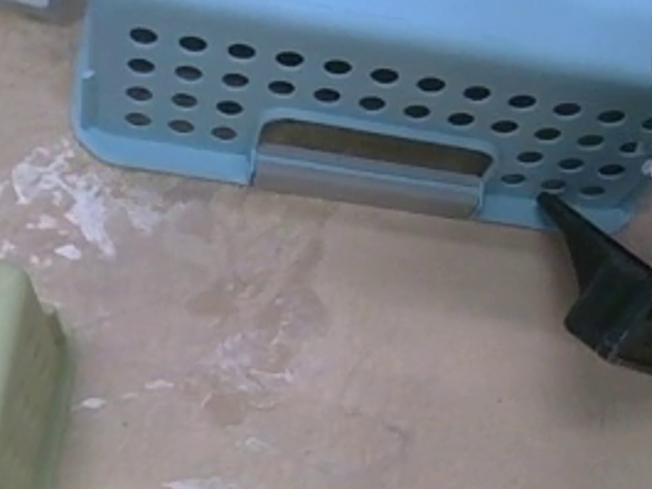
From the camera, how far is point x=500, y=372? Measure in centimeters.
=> approximately 37.1 centimeters
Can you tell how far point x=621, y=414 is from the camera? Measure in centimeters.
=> approximately 37.4 centimeters
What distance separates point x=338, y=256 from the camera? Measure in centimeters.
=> approximately 37.5 centimeters
